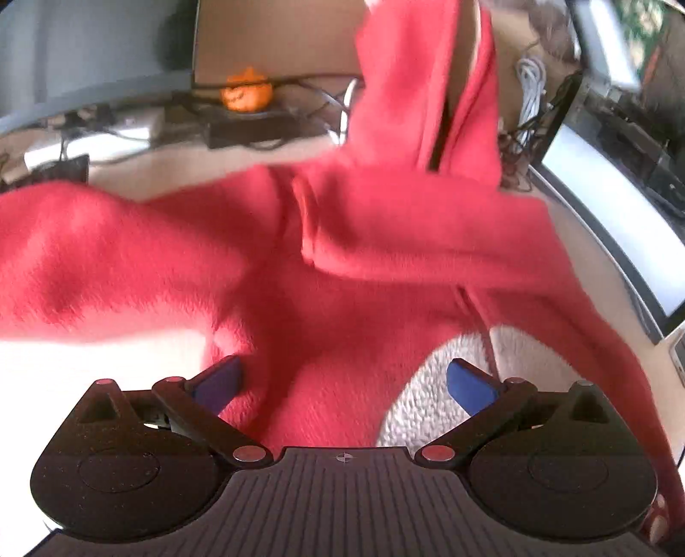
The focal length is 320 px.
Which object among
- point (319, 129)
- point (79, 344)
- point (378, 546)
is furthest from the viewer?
point (319, 129)

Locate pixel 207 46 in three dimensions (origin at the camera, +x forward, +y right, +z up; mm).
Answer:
(253, -144, 254)

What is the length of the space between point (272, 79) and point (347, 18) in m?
0.115

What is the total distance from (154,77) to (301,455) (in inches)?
9.92

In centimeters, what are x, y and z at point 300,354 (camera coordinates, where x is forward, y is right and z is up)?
(15.7, -2.0, -3.5)

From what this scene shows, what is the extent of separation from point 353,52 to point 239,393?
371mm

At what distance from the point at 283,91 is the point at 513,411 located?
373 millimetres

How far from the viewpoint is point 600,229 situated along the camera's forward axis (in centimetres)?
34.7

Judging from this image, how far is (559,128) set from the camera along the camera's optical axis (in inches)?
14.44

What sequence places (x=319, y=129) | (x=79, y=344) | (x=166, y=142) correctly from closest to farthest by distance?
(x=79, y=344) → (x=166, y=142) → (x=319, y=129)

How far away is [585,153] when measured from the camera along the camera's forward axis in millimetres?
337

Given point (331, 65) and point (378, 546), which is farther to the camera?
point (331, 65)

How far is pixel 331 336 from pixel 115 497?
0.136 m

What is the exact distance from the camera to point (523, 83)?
0.371 metres

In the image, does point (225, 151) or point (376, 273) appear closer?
point (376, 273)

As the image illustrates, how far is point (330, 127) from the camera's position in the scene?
0.340 metres

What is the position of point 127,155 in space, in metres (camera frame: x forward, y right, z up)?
(0.253, -0.216, 0.129)

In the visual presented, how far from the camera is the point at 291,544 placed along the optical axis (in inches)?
1.44

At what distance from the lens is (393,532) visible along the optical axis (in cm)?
3.9

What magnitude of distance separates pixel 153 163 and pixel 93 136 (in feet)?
0.290

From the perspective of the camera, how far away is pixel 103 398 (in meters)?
0.072

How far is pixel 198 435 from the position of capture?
0.065m

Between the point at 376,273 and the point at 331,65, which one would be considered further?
the point at 331,65
